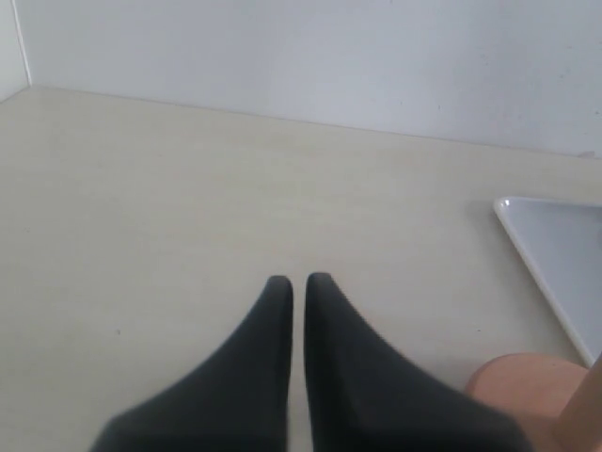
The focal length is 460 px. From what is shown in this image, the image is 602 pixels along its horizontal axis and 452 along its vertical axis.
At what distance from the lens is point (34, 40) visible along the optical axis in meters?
0.669

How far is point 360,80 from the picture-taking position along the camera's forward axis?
646 millimetres

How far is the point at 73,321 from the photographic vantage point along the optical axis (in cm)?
34.2

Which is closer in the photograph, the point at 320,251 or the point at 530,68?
the point at 320,251

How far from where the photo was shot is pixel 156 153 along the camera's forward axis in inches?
22.35

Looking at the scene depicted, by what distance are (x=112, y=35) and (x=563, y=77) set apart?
61.3 centimetres

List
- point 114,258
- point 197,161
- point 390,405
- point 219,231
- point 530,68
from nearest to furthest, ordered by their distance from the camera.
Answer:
1. point 390,405
2. point 114,258
3. point 219,231
4. point 197,161
5. point 530,68

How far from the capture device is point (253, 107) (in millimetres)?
688

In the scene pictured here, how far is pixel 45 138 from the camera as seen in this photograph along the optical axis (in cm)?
57.2

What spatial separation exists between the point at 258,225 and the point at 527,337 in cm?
25.3

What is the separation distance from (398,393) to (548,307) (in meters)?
0.395

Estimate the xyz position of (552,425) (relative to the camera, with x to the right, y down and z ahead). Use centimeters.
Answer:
(14.3, 12.4, 26.4)

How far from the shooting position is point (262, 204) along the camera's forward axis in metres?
0.494

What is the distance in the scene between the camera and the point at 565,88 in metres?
0.621

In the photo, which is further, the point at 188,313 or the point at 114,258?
the point at 114,258

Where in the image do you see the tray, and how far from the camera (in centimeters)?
[564,255], 46.3 centimeters

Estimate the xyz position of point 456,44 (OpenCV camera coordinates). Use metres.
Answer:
(0.204, -0.208, 0.605)

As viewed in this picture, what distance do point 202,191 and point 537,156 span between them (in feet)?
1.549
